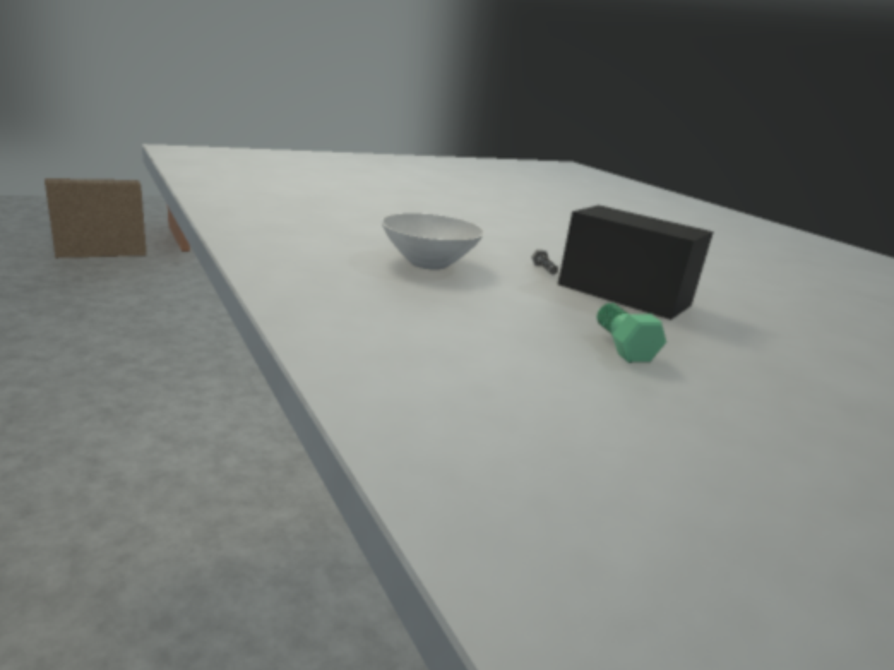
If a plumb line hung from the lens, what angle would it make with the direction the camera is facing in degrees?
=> 68
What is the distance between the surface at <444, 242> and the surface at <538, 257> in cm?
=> 13
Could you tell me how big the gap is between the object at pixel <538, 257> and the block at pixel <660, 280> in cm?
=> 1
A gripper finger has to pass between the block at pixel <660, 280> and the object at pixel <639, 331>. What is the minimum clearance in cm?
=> 7
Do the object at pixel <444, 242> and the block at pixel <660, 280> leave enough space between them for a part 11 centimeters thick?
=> No
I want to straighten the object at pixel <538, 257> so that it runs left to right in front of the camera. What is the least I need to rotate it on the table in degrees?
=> 78
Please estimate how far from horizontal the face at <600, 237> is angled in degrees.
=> 90
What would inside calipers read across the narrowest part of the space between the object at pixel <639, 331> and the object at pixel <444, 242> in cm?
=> 14
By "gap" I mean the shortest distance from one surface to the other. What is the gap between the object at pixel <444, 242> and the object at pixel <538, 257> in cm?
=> 7
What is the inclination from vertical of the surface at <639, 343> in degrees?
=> 1
